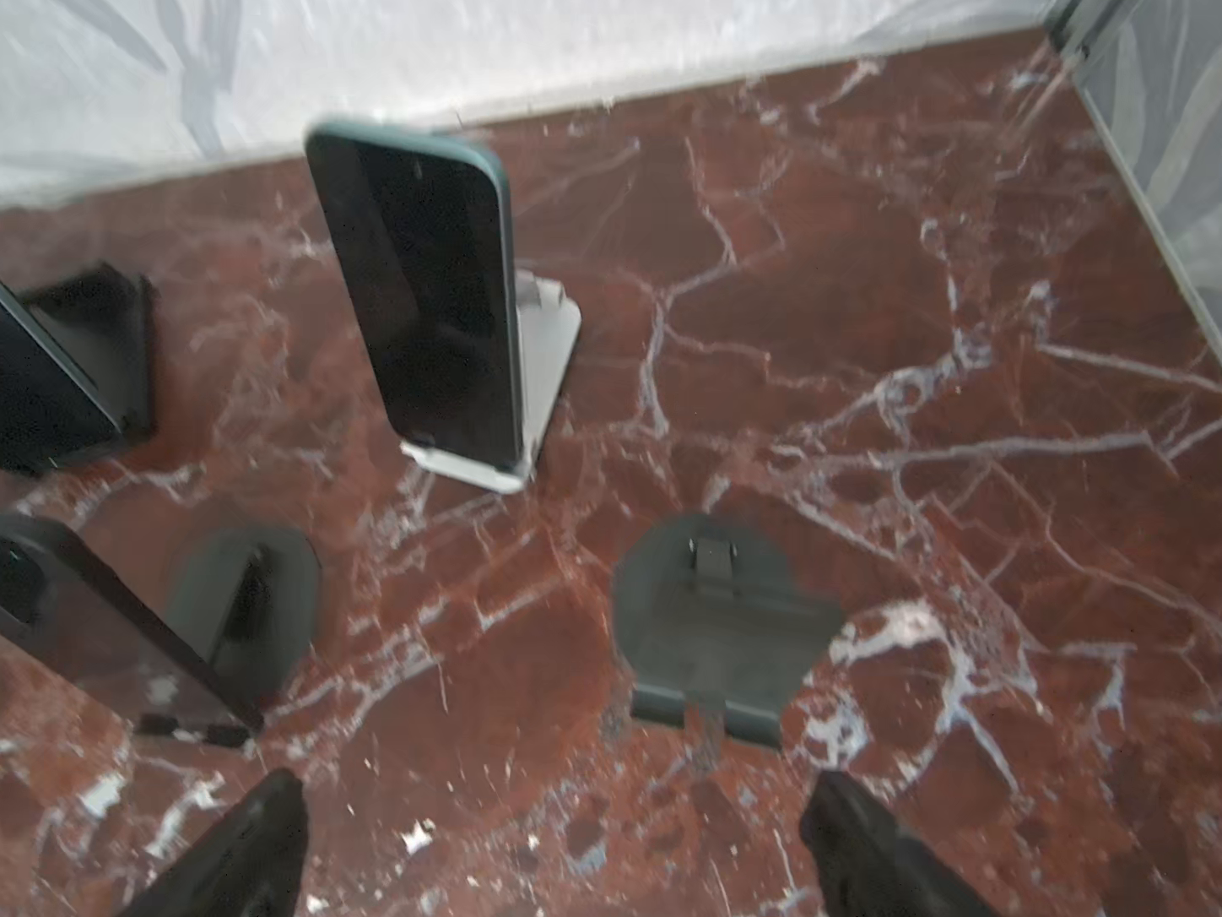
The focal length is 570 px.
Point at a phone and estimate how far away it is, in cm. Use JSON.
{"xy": [410, 190], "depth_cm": 18.5}
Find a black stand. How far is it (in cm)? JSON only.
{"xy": [725, 637], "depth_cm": 19.4}
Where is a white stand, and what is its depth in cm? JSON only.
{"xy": [550, 317], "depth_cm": 31.8}
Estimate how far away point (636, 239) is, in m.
0.341
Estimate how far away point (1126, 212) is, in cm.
30.9
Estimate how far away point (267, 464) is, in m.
0.321
